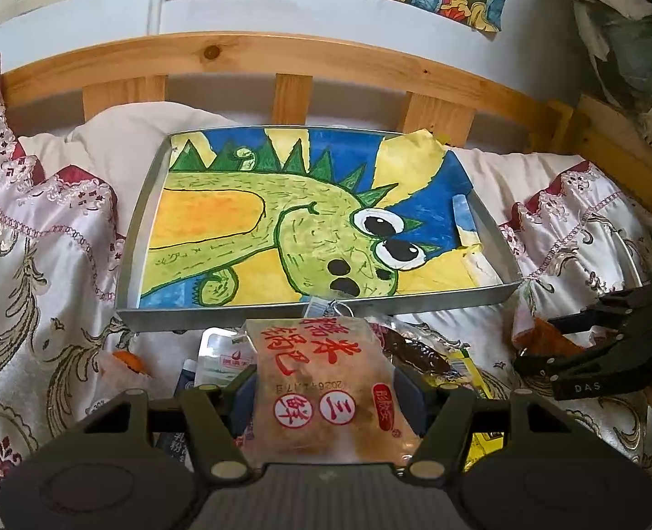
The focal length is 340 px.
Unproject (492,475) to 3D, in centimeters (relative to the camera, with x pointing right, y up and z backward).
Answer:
(3.2, -4.0, -5.0)

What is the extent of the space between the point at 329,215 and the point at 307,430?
25.6 centimetres

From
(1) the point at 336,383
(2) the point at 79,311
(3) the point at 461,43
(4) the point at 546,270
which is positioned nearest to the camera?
(1) the point at 336,383

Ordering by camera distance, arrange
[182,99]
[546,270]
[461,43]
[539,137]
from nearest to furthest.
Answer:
[546,270], [182,99], [461,43], [539,137]

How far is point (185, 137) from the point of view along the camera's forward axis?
366mm

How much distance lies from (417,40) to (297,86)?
0.219 m

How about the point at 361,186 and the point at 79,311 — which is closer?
the point at 79,311

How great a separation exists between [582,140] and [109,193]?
0.746 m

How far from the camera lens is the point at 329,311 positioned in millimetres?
231

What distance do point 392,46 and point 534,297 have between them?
0.406m

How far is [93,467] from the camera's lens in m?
0.047

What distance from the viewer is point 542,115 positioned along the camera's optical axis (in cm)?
47.7

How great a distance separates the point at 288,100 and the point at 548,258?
0.373 meters

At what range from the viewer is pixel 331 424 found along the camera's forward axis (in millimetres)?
120

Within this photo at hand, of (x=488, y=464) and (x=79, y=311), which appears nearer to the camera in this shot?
(x=488, y=464)

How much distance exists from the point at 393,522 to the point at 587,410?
248mm

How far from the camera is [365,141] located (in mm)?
416

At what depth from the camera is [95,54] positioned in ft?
0.937

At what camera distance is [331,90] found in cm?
41.3

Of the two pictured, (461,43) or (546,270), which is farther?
(461,43)

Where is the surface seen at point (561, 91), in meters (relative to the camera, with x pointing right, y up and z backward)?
(0.483, 0.372, -0.508)

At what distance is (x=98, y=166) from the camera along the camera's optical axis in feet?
0.936

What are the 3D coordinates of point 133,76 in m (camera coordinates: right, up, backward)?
(-0.238, 0.240, -0.322)
